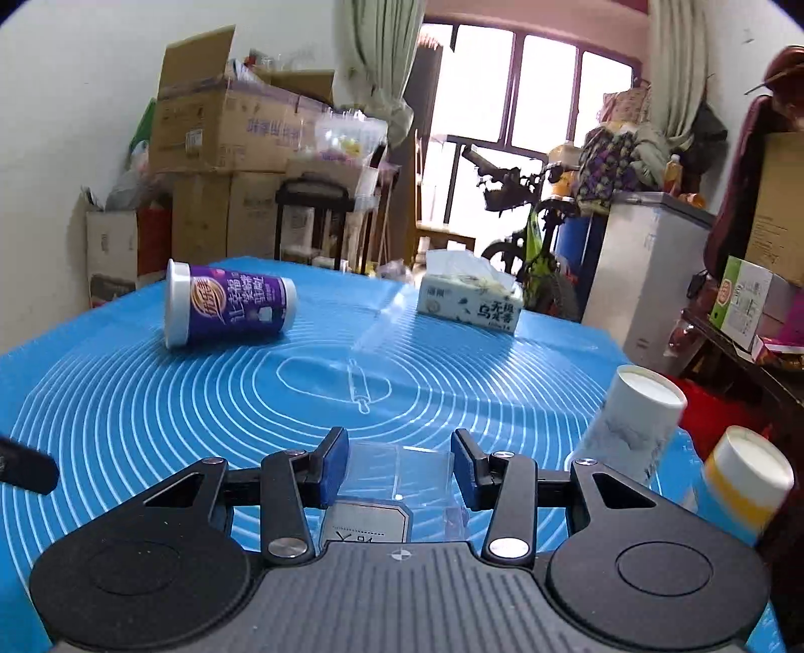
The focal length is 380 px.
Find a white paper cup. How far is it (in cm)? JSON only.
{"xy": [634, 422], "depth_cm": 18.7}
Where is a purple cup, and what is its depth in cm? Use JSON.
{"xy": [207, 302], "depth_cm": 29.3}
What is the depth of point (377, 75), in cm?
159.0
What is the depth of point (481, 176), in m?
1.26
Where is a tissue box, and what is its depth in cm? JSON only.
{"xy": [470, 300], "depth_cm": 47.5}
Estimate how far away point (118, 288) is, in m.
0.92
